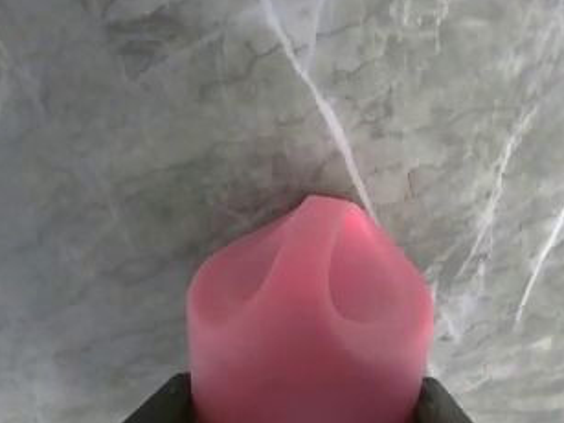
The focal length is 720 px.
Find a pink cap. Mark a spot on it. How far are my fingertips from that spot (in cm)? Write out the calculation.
Where the fingertips would meet: at (303, 391), depth ≈ 14.9 cm
Pink cap: at (309, 313), depth ≈ 11.2 cm
Ahead = object depth - fingertip depth = 11.2 - 14.9 = -3.7 cm
Right of the fingertips ≈ 0.2 cm
Down from the fingertips ≈ -1.7 cm
Distance = sqrt(ahead^2 + right^2 + down^2) = sqrt((-3.7)^2 + 0.2^2 + (-1.7)^2) = 4.1 cm
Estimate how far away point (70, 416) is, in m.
0.17
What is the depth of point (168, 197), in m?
0.14
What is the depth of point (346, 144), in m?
0.13
